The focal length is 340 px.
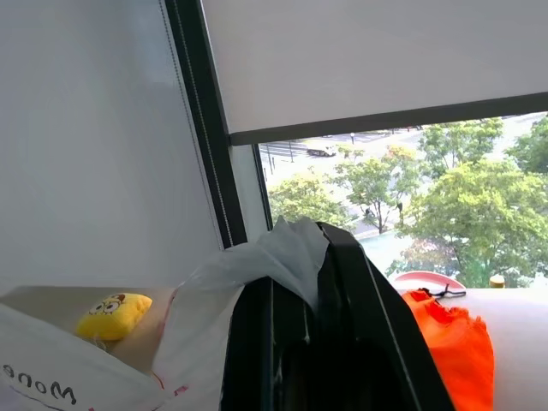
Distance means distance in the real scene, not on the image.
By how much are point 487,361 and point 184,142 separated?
0.759 meters

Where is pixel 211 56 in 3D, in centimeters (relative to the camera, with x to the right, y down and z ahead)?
(-13.1, -33.7, 76.5)

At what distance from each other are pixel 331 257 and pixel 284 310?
1.7cm

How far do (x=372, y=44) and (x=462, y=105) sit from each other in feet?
0.704

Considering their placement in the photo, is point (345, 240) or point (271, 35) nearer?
point (345, 240)

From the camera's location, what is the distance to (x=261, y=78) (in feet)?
2.489

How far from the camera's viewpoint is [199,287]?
0.081 m

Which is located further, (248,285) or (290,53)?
(290,53)

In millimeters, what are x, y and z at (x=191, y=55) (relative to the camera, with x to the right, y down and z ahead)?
(-177, -340, 760)

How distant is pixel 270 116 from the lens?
31.15 inches

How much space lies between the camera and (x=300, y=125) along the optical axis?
30.86 inches

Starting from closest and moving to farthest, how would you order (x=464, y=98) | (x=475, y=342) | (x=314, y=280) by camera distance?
(x=314, y=280) → (x=475, y=342) → (x=464, y=98)

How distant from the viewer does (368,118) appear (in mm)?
734

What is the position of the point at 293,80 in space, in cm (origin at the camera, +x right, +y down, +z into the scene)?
(5.2, -27.3, 74.0)

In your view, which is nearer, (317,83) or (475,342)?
(475,342)

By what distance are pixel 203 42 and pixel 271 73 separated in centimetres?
16.7

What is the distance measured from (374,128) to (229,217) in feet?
1.337

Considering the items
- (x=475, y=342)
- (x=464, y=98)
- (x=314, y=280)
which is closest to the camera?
(x=314, y=280)

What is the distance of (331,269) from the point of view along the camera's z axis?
7.1cm

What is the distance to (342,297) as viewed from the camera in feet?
0.211

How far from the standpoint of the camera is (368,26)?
2.172ft

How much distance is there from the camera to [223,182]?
2.749 ft

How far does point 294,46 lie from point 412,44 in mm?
235
